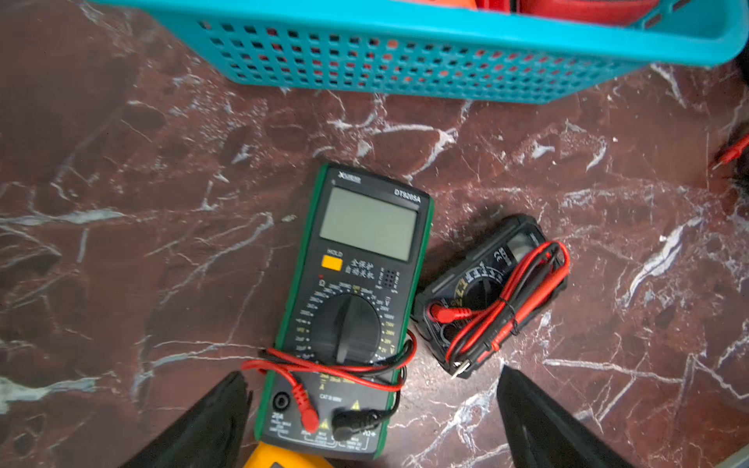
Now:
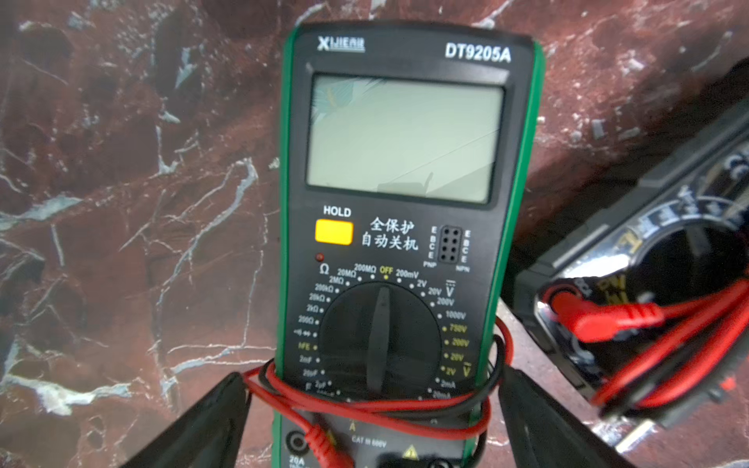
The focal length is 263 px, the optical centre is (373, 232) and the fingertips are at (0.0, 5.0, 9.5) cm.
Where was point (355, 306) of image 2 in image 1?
[336, 306]
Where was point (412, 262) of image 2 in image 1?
[370, 285]
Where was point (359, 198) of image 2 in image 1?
[347, 248]
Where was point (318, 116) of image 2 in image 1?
[331, 204]
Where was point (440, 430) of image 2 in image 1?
[378, 384]
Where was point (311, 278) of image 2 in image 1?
[313, 287]
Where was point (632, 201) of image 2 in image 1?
[464, 264]
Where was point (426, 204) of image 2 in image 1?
[380, 256]
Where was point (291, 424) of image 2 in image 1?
[281, 386]
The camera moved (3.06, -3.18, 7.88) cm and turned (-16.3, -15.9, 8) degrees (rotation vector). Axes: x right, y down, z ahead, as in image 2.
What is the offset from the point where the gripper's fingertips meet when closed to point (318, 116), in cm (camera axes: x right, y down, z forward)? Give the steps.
Match in image 1: (331, 204)
Lens distortion: small
Corrected for the turn = (331, 204) rotated by (16.3, 15.9, -8) degrees = (395, 126)
Parallax in x = 395 − 318 = 77 px
Pixels from centre = 395 − 373 = 22 px
Depth = (focal length × move right − pixels from centre × move ahead) ÷ parallax = (263 × 3.06 − 22 × 7.88) ÷ 77 = (804.78 − 173.36) ÷ 77 = 631.42 ÷ 77 = 8.2 cm
Right of the camera ≈ -1.7 cm
Down from the camera ≈ -3.4 cm
From the fingertips = (right, down, depth) − fingertips = (-1.7, -3.4, 8.2) − (0.0, 5.0, 9.5) = (-1.7, -8.4, -1.3) cm
Between the fingers? no
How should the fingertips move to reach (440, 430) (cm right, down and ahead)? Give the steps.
Match in image 1: (378, 384)
Lens distortion: small
Corrected for the turn = (378, 384) rotated by (16.3, 15.9, -8) degrees = (464, 294)
Parallax in y = 294 − 430 = -136 px
Pixels from centre = 294 − 232 = 62 px
Depth = (focal length × move down − pixels from centre × move ahead) ÷ parallax = (263 × (-3.18) − 62 × 7.88) ÷ (-136) = (-836.34 − 488.56) ÷ (-136) = -1324.9 ÷ (-136) = 9.7 cm
Right of the camera ≈ 2.5 cm
Down from the camera ≈ 6.9 cm
From the fingertips = (right, down, depth) − fingertips = (2.5, 6.9, 9.7) − (0.0, 5.0, 9.5) = (2.5, 1.9, 0.2) cm
Between the fingers? maybe
